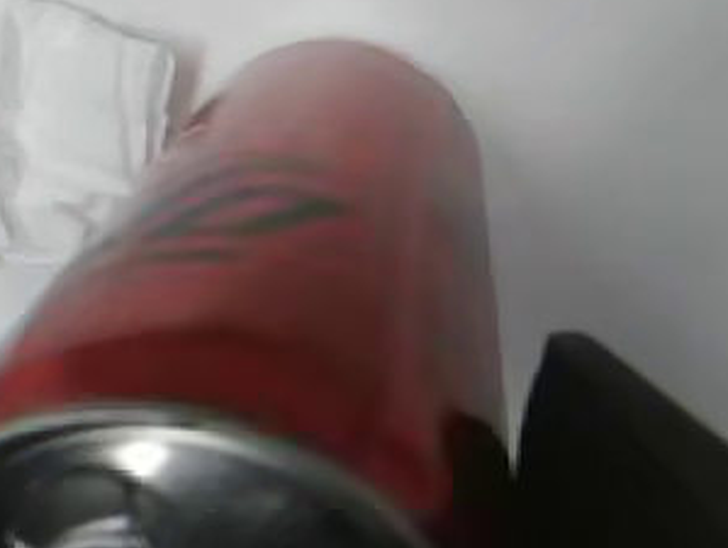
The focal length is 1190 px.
For pixel <40, 205> versus pixel <154, 403>, closer to the camera is pixel <154, 403>.
Pixel <665, 113> and pixel <174, 254> differ in depth, and the closer of them is pixel <174, 254>.
Seen from the camera, pixel <196, 242> lies at a depth of 11.5 centimeters.
